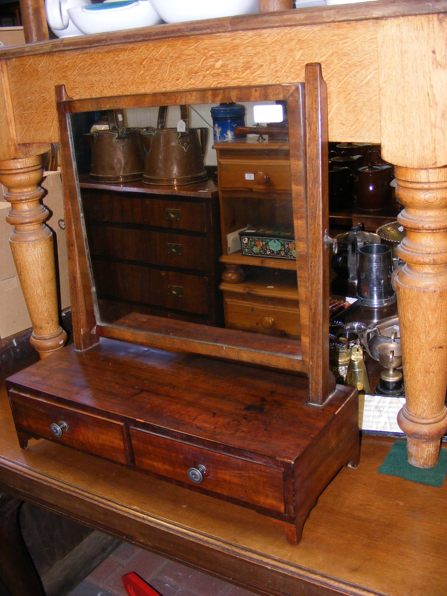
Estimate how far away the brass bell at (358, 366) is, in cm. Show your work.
Edges: (355, 345), (364, 392)
Physical span ≈ 10.0 cm
Span in the image = sqrt((364 - 355)^2 + (392 - 345)^2) = 48 px
Focal length ≈ 570 px
Distance from the camera = focal length * physical span / span in the image = 570 * 10.0 / 48 = 118.8 cm
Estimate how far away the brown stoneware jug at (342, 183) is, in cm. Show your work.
Edges: (330, 161), (331, 210)
Physical span ≈ 19.4 cm
Span in the image = sqrt((331 - 330)^2 + (210 - 161)^2) = 49 px
Distance from the camera = focal length * physical span / span in the image = 570 * 19.4 / 49 = 225.7 cm
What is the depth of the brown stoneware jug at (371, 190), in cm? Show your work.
Edges: (373, 166), (373, 209)
Physical span ≈ 16.4 cm
Span in the image = 209 - 166 = 43 px
Distance from the camera = focal length * physical span / span in the image = 570 * 16.4 / 43 = 217.4 cm
